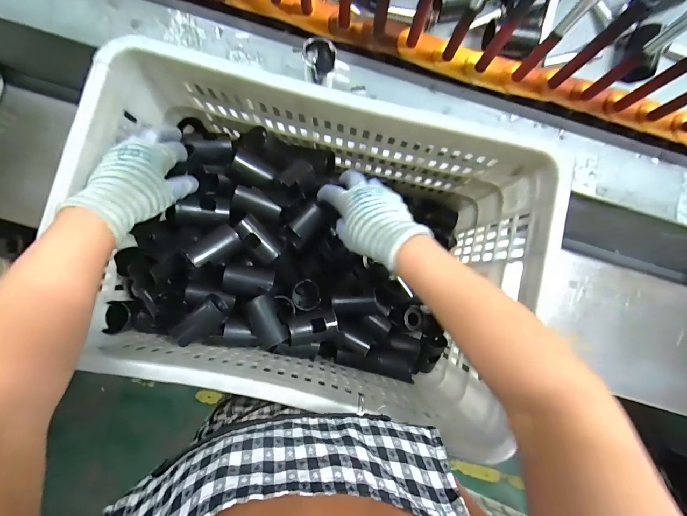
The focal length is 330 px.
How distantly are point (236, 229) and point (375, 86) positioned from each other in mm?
283

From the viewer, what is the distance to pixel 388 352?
0.51m

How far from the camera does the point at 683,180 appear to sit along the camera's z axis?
0.47m

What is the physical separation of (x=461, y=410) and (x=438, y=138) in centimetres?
34.3

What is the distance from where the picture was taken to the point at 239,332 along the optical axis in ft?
1.46

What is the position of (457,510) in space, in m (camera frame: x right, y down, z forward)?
(0.073, 0.162, 0.211)

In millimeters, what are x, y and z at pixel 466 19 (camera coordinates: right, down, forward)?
(148, -288, 398)

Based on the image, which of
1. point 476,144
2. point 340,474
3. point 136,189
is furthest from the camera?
point 476,144

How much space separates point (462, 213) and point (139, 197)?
1.591 feet

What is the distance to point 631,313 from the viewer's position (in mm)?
653

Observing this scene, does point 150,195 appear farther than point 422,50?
No

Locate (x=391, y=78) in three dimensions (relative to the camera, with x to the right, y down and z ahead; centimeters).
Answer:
(7.0, -25.9, 47.6)

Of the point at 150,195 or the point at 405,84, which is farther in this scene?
the point at 405,84

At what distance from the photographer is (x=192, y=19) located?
469 mm

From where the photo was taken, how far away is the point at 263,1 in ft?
1.47

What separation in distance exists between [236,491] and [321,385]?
19.3 cm

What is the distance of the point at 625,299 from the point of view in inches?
25.15

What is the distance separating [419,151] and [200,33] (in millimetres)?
354

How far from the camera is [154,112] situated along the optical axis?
43.9cm

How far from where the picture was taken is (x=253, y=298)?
0.44 metres

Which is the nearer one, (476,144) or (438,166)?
(476,144)

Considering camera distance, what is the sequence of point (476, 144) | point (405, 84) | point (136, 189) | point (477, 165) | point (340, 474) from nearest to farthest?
point (340, 474) < point (136, 189) < point (476, 144) < point (477, 165) < point (405, 84)

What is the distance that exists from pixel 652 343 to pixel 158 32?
1.03 meters
